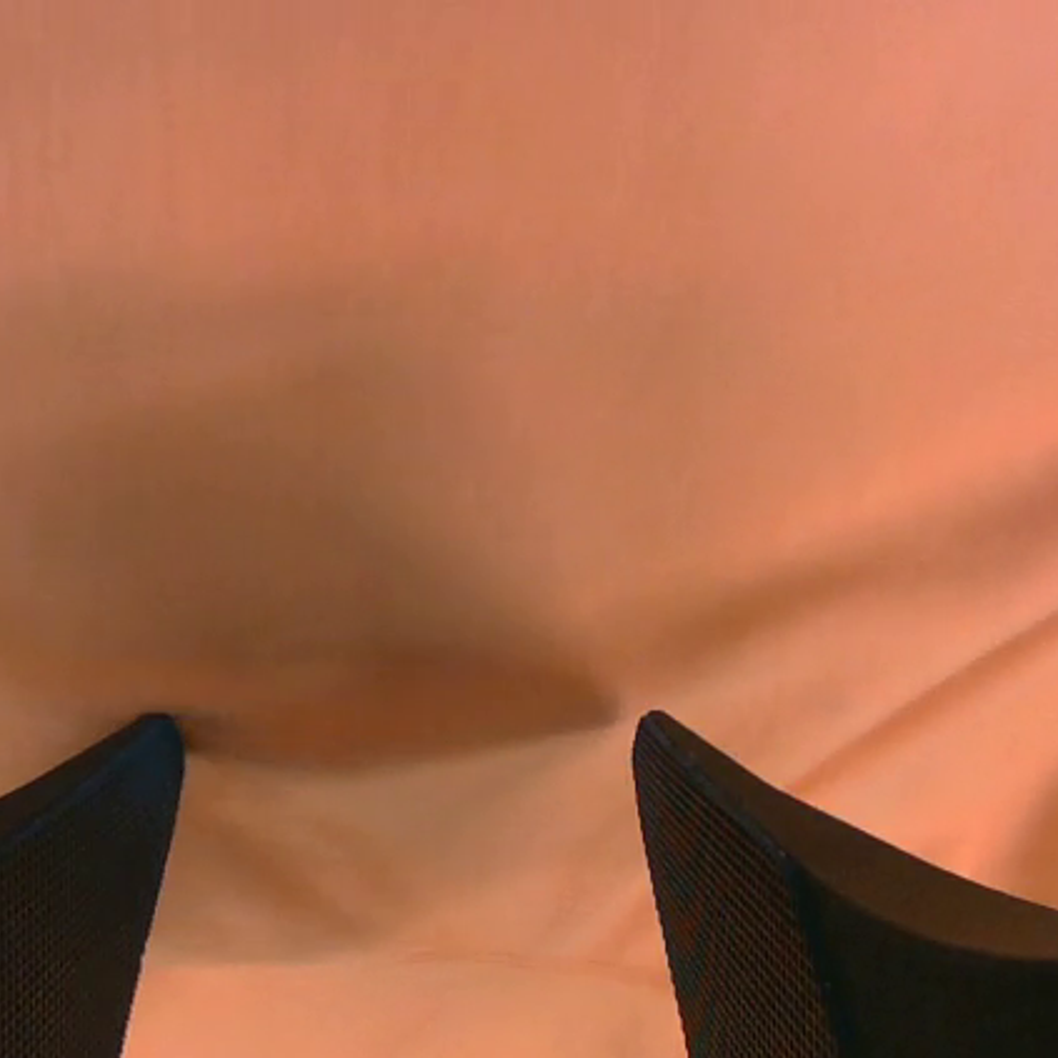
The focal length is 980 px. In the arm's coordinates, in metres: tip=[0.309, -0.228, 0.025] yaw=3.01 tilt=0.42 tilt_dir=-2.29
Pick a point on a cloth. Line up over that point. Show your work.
Cloth: pixel (403, 393)
Going straight down, the gripper lands at: (388, 702)
Gap right in the picture ≈ 0.003 m
Gap up in the picture ≈ 0.051 m
Picture right, in the arm's axes = (cos(yaw), sin(yaw)) = (cos(3.01), sin(3.01)) = (-0.991, 0.131)
Picture up, in the arm's axes = (-sin(yaw), cos(yaw)) = (-0.131, -0.991)
Move = gap right × picture right + gap up × picture up = 0.003 × (-0.991, 0.131) + 0.051 × (-0.131, -0.991) = (-0.010, -0.050) m
Goal = tip + move = (0.309, -0.228) + (-0.010, -0.050) = (0.299, -0.278) m
Length of the move = √((-0.010)² + (-0.050)²) = 0.051 m
Lined up already (within 0.02 m)? 0.051 ≥ 0.02, so no
